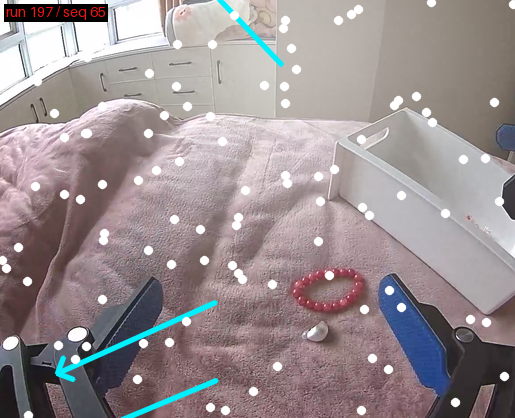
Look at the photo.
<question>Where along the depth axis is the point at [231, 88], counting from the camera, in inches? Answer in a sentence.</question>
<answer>The depth is 52.3 in.</answer>
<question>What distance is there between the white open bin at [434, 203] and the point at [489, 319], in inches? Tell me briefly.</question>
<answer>6.9 in</answer>
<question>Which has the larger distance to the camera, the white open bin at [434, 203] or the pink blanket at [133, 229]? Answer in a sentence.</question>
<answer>The more distant is the pink blanket.</answer>
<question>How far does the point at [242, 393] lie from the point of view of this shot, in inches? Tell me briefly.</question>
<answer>Around 8.2 in.</answer>
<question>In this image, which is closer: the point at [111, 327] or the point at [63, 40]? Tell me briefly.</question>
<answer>The point at [111, 327].</answer>
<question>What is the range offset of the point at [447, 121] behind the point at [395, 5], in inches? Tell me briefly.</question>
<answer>Roughly 12.6 in farther from the camera.</answer>
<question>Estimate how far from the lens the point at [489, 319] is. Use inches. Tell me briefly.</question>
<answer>8.7 in from the camera.</answer>
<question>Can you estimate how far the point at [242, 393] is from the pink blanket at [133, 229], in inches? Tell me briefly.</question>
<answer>Close to 9.0 in.</answer>
